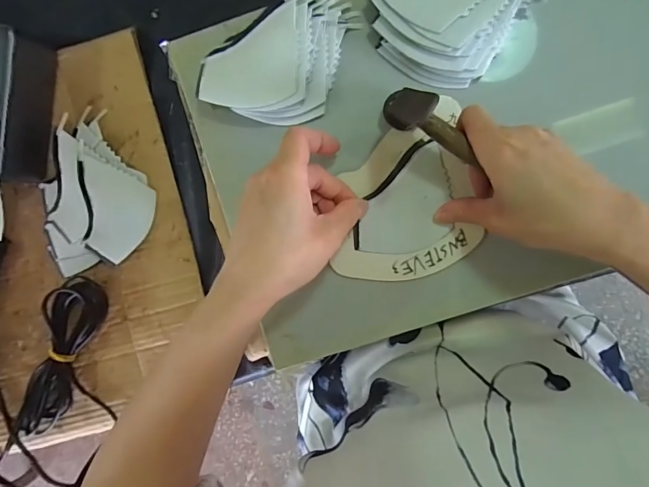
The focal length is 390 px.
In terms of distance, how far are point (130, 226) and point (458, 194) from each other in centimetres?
30.2

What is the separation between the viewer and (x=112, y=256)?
39.2 centimetres

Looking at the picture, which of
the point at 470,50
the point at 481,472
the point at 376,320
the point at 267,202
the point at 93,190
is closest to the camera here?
the point at 481,472

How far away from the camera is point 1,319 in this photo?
0.425 metres

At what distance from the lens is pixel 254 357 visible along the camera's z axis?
0.369m

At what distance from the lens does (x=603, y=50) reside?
294 millimetres

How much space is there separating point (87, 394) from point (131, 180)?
0.208 meters

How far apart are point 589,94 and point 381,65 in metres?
0.184

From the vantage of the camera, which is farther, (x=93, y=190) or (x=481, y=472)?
(x=93, y=190)

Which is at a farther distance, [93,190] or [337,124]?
[93,190]

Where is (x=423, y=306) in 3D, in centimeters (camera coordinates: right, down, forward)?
(8.3, 5.1, 31.9)

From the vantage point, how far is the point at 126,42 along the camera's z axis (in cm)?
37.6

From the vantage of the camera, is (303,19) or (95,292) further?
(95,292)

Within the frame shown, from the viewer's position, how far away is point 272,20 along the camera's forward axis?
11.77 inches

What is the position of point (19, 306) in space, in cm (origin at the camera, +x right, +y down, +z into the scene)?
(-29.3, 5.9, 42.1)

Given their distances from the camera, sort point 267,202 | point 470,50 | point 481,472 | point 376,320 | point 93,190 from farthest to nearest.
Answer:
point 93,190 → point 376,320 → point 470,50 → point 267,202 → point 481,472

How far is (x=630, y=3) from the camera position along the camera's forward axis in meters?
0.274

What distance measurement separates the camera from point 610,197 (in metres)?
0.209

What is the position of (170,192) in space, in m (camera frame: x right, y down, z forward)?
(-0.142, -0.050, 0.386)

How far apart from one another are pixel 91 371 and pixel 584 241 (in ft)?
1.446

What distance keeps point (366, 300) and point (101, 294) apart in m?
0.256

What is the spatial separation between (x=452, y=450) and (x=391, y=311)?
0.395ft

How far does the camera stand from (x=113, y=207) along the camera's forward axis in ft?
1.268
